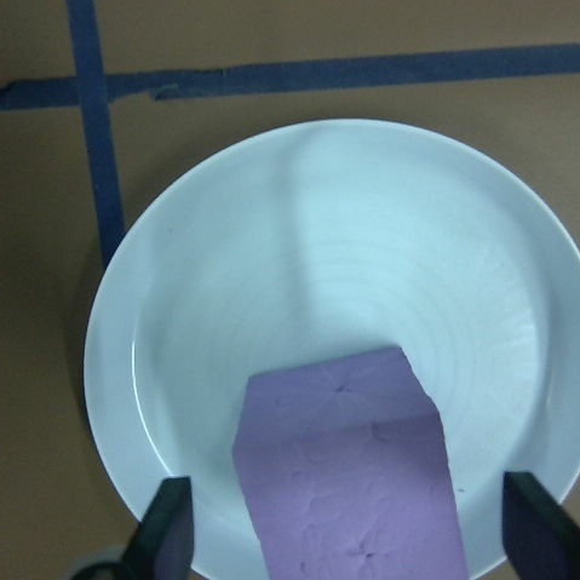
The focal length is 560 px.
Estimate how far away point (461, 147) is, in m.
0.197
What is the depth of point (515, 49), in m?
0.207
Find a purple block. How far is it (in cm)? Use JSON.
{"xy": [355, 484], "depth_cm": 16.6}
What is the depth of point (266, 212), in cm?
21.1
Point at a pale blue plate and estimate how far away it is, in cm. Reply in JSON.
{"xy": [277, 277], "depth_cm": 21.8}
